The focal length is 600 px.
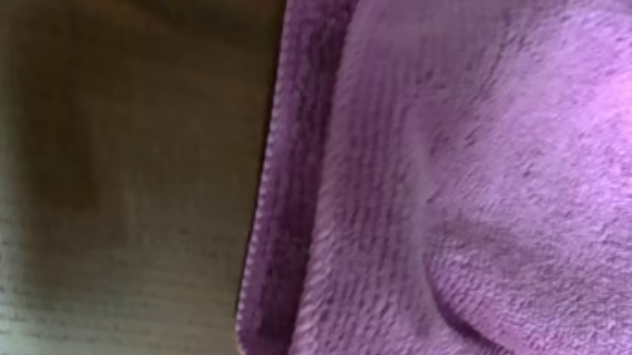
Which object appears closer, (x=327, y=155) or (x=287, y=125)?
(x=327, y=155)

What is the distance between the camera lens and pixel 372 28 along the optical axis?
0.120 metres

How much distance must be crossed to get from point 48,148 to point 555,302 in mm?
118

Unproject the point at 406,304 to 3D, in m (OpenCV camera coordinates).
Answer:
(0.017, 0.024, 0.111)

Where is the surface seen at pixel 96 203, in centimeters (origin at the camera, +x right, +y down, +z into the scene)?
(-4.7, 0.5, 12.5)

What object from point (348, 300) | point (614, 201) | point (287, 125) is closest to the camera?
point (348, 300)

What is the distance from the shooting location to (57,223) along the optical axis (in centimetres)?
12.2

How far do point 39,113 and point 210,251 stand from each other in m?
0.047

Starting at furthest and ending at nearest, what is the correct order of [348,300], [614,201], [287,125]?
[614,201]
[287,125]
[348,300]

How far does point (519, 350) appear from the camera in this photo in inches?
5.38

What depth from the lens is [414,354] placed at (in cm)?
11.2

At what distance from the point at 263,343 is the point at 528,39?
87 millimetres

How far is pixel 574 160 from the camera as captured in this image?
0.148 m

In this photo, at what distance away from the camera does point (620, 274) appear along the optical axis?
0.511ft

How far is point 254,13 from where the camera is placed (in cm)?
12.9

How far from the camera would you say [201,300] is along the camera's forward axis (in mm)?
138

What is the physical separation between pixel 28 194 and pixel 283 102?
0.186 feet

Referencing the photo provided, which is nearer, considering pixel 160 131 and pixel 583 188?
pixel 160 131

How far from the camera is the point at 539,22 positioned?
129 mm

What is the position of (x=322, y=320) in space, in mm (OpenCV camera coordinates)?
(1, 26, 107)

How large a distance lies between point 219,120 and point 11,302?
5.9 centimetres

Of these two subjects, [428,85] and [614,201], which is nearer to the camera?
[428,85]

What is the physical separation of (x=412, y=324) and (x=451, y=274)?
0.067ft
